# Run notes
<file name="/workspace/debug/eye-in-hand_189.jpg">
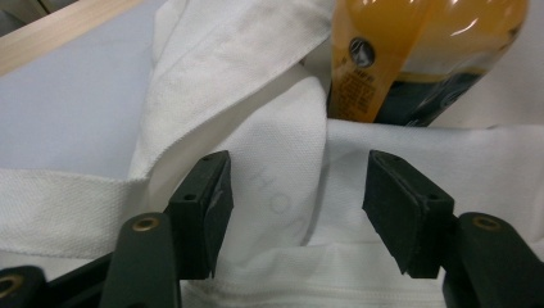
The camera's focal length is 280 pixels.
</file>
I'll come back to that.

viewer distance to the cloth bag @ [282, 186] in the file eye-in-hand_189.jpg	11.8 cm.
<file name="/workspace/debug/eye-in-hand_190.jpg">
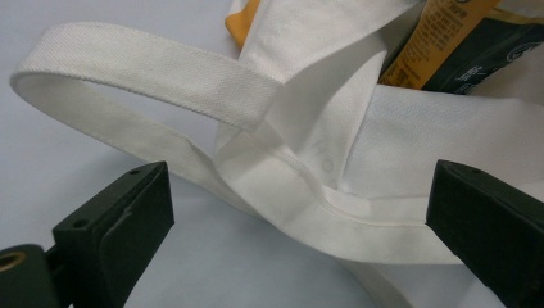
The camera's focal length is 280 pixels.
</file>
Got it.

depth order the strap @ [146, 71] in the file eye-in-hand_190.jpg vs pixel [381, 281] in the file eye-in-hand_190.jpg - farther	Pixel [381, 281] in the file eye-in-hand_190.jpg.
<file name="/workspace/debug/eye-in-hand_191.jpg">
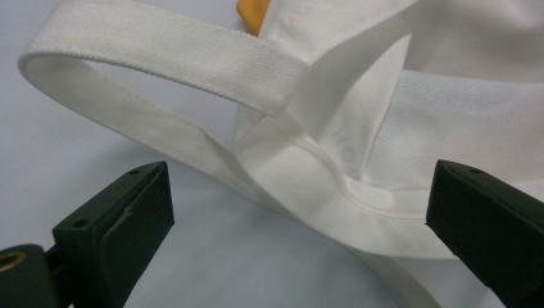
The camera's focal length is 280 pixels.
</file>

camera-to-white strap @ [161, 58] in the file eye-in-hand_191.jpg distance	9.0 cm.
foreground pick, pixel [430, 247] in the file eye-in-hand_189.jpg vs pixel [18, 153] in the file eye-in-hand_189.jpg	Pixel [430, 247] in the file eye-in-hand_189.jpg.
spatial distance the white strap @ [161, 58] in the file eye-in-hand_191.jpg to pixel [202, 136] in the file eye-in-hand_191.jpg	7.8 cm.
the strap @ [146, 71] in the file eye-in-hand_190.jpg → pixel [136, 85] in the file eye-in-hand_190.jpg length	0.6 cm.
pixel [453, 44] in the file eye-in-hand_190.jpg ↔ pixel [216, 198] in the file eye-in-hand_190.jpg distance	15.2 cm.
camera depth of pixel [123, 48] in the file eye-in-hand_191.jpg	8.9 cm.
